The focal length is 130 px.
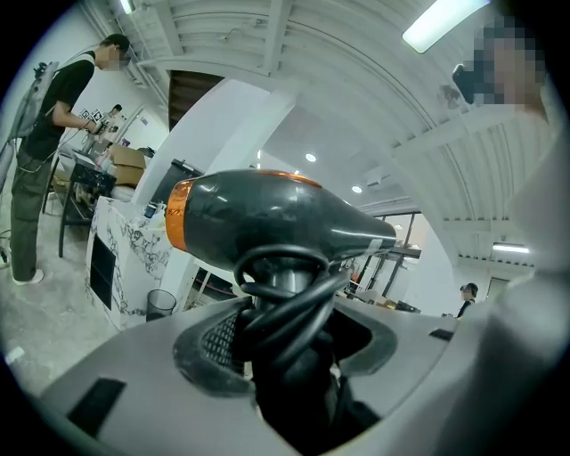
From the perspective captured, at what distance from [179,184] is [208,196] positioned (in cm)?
3.9

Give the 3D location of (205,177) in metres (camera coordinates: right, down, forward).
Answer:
(-0.060, -0.039, 0.090)

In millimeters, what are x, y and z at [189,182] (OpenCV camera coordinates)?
(-74, -37, 89)

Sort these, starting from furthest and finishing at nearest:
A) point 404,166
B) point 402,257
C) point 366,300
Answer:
1. point 402,257
2. point 366,300
3. point 404,166

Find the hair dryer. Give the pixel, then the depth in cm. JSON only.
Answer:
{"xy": [276, 214], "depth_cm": 8.5}

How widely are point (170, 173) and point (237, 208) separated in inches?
65.62

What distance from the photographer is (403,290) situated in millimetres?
3980

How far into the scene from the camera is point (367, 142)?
4.908ft

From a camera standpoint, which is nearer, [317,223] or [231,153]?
[317,223]

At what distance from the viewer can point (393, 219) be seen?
5.464 metres

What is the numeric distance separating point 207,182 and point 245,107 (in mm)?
1946

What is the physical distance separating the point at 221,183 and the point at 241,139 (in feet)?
4.024

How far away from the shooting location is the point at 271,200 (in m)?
0.085

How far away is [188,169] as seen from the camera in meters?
1.130

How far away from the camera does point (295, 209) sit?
0.288 feet

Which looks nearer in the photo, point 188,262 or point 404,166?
point 188,262

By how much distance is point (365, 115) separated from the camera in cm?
115.4

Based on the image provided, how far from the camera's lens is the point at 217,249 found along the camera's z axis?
0.297 feet
